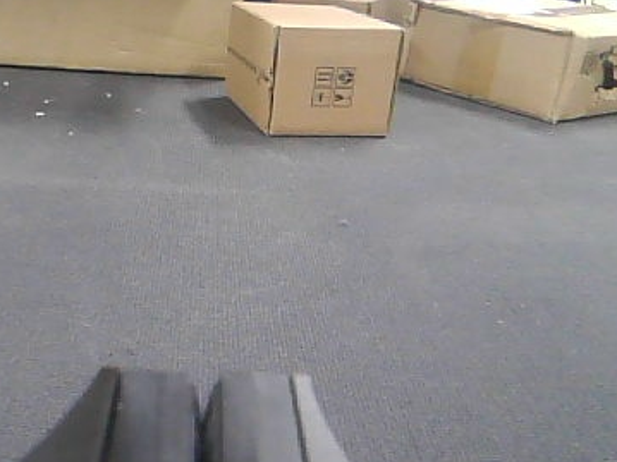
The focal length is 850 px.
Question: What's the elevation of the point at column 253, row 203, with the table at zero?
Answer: The point at column 253, row 203 is 0.000 metres above the table.

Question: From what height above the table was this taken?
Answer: The camera is 0.202 metres above the table.

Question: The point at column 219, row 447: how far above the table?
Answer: Measured up from the table, the point at column 219, row 447 is at 0.142 metres.

